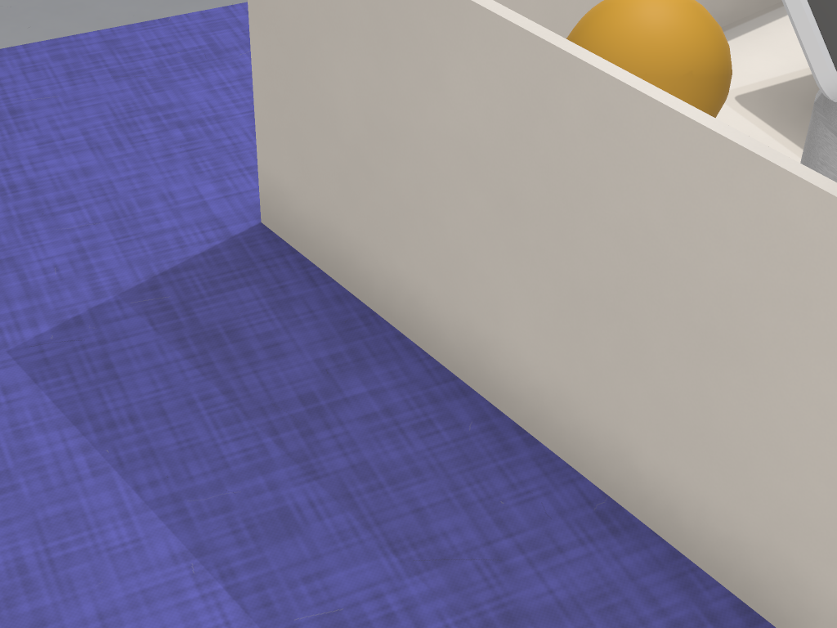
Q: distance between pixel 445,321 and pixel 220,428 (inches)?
4.0 inches

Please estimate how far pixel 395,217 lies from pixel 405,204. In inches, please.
0.5 inches

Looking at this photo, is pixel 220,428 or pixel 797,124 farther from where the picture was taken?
pixel 797,124

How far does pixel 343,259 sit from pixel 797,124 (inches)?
10.9 inches

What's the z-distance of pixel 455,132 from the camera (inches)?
20.2 inches

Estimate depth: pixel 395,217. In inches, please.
22.4 inches

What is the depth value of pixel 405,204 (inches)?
22.0 inches

